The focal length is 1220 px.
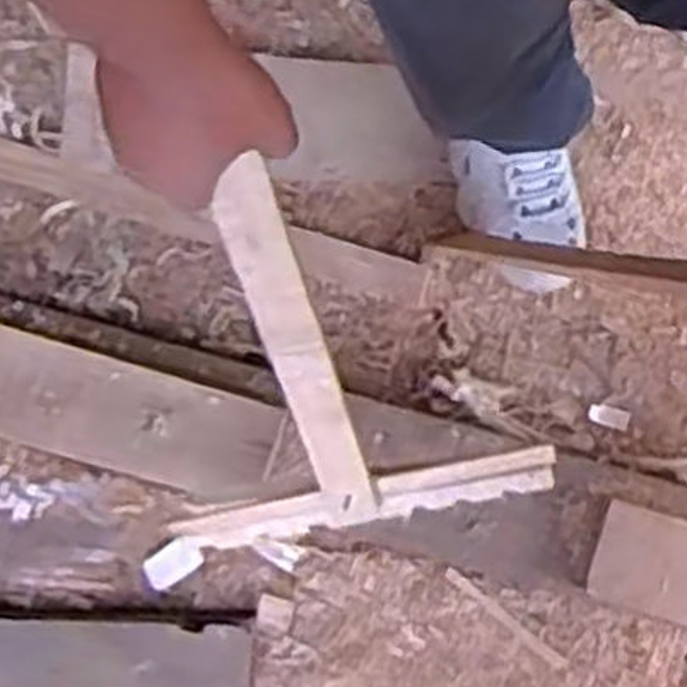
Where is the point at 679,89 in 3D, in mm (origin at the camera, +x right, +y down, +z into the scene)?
(352, -265, 1228)

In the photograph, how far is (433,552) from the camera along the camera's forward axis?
3.827 feet

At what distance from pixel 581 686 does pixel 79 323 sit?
0.594 m

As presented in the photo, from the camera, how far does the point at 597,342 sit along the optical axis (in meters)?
1.213

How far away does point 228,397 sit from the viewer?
1156mm

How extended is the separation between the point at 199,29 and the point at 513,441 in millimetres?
756

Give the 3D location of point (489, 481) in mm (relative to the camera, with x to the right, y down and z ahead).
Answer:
(119, 109, 993)

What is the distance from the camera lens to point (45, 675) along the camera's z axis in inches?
46.99

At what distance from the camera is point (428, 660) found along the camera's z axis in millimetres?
1218

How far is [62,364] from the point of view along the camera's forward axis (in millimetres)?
1168

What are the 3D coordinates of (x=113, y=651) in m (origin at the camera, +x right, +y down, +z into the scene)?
(-0.199, 0.270, 1.175)

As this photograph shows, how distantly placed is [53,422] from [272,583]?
0.837 feet

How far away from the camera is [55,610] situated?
1218 mm

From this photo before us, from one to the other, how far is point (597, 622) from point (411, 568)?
0.624ft

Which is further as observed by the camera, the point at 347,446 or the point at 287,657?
the point at 287,657

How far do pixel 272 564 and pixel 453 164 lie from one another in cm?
42.3

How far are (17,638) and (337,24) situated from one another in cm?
65.5

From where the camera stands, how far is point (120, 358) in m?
1.188

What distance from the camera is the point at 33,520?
1226 mm
